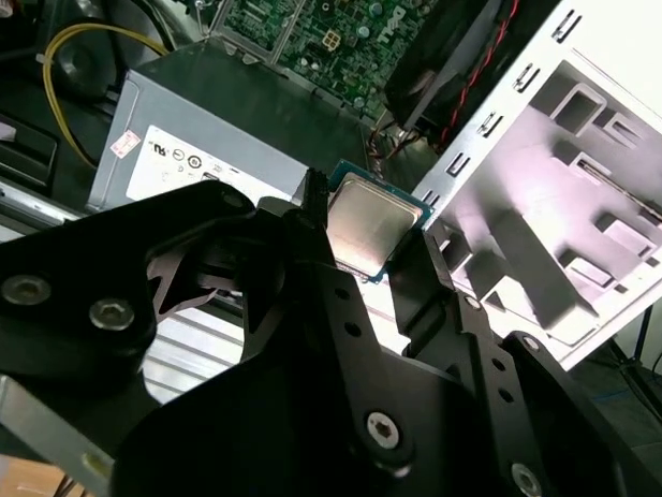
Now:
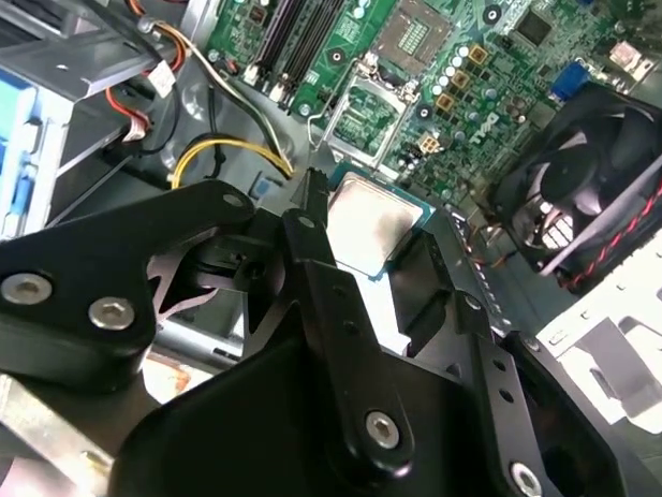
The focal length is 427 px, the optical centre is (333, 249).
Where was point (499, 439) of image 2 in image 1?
on the gripper
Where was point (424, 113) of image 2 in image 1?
[325, 7]
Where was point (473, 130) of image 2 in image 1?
[380, 27]
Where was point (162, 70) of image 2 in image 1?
out of view
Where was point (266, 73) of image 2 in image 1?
out of view
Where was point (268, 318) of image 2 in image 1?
on the gripper
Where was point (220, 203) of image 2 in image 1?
on the gripper
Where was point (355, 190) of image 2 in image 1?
moved
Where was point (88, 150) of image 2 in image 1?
out of view
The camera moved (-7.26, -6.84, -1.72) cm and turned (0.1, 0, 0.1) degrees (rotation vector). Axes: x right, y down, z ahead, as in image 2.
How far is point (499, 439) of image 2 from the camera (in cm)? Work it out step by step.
In image 1: it moves with the camera, so can't triangulate
Estimated depth ≈ 7.4 cm
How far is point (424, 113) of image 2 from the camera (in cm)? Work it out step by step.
In image 1: (325, 7)
Lens distortion: small
Corrected for the turn = (325, 7) rotated by (-0.1, 0, -0.1) degrees = (325, 8)
Parallax in y = 8 - 113 = -105 px
Pixels from centre = 8 - 249 = -241 px
Depth = (focal length · move down - pixels from centre · move ahead) / parallax = (427 · (-6.84) - (-241) · (-1.72)) / (-105) = (-2920.68 - 414.52) / (-105) = -3335.2 / (-105) = 31.8 cm
